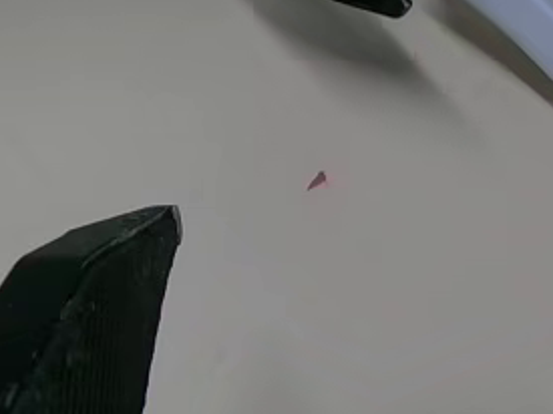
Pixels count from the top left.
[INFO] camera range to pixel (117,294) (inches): 3
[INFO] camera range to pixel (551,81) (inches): 9
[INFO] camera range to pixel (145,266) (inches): 4
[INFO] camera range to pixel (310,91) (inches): 9
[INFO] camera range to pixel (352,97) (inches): 9
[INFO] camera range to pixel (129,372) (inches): 4
